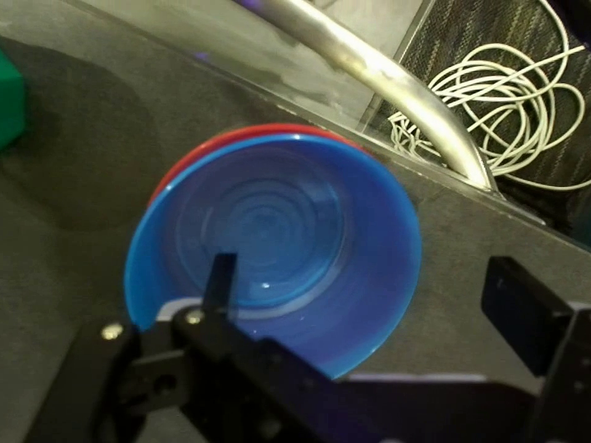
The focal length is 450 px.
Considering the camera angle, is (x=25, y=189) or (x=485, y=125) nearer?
(x=25, y=189)

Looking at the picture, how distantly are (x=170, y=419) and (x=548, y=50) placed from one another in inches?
45.10

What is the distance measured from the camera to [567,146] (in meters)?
1.160

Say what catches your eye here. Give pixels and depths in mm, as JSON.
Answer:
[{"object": "blue bowl", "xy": [266, 227], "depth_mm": 222}]

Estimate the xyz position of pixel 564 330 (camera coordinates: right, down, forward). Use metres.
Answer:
(0.071, 0.029, 0.122)

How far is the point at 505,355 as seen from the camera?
0.277 meters

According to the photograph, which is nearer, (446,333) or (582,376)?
(582,376)

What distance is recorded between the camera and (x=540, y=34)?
105.2 cm

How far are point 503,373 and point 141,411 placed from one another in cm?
24.2

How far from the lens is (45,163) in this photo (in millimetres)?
228

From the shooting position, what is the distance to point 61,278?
0.251 metres

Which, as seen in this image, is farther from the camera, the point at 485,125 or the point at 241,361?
the point at 485,125

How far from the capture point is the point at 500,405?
8.8cm

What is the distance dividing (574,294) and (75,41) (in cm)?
29.5

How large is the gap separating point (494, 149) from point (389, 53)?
1.160 feet

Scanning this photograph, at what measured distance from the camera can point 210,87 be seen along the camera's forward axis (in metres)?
0.217

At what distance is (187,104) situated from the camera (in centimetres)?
21.9

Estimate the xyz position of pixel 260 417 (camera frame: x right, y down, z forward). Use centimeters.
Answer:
(-0.7, 4.0, 9.2)
